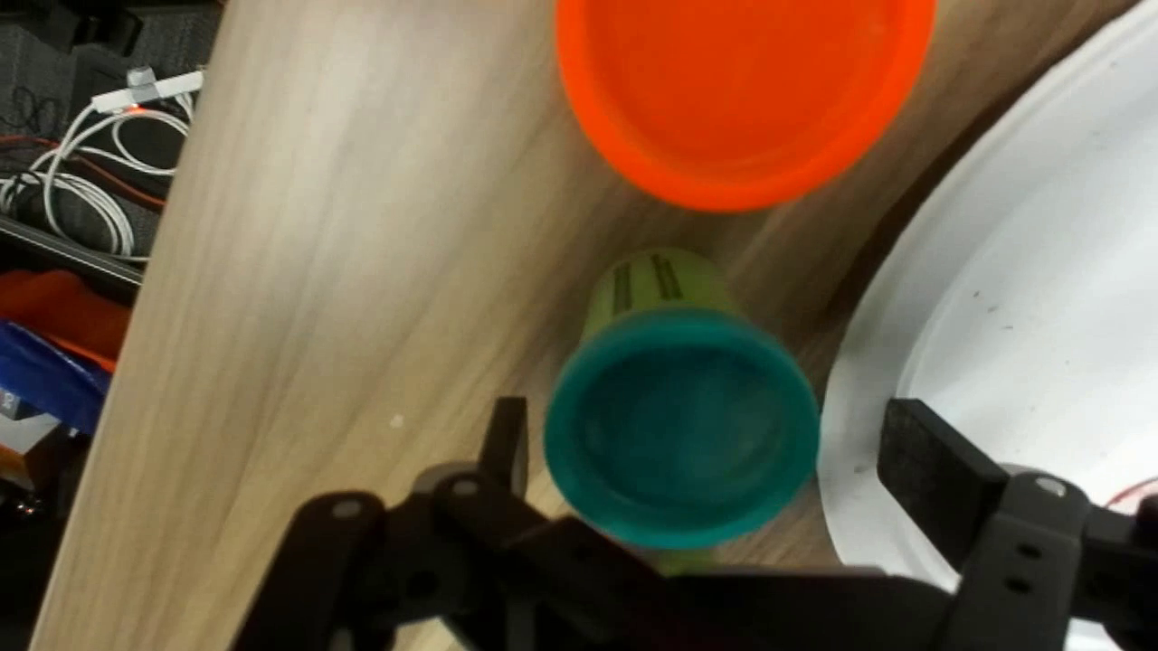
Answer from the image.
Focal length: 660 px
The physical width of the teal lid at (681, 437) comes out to 0.05 meters.
